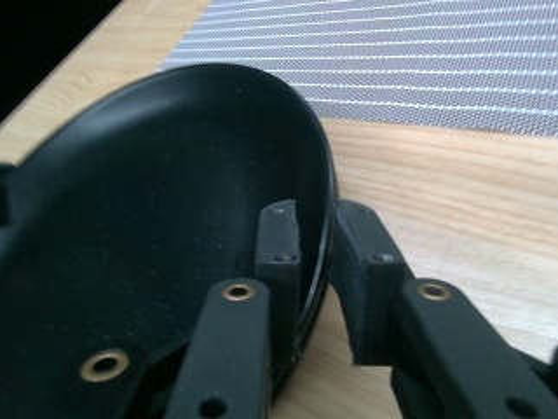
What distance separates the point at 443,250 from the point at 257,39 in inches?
8.76

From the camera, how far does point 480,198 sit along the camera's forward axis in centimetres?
15.5

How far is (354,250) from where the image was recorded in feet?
0.268

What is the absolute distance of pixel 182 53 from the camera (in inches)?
12.97

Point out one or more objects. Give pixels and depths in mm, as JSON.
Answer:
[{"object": "dish", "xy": [133, 217], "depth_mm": 208}]

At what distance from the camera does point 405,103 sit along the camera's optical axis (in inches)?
7.79

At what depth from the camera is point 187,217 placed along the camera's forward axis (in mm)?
195

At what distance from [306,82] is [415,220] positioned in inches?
4.88

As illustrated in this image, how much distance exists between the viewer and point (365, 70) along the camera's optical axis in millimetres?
225

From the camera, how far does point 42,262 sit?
0.690 ft

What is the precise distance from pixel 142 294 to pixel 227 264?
4.5cm

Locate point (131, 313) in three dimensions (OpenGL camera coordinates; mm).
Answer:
(-68, -48, -176)

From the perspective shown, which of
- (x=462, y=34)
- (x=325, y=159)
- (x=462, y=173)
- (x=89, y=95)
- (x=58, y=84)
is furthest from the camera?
(x=58, y=84)

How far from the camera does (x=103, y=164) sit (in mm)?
229

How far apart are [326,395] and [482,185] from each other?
0.343 feet

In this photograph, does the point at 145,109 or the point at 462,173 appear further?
the point at 145,109

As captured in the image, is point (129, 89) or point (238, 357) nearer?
point (238, 357)

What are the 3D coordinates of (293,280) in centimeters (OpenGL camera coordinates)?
(0.3, -1.4, -7.6)
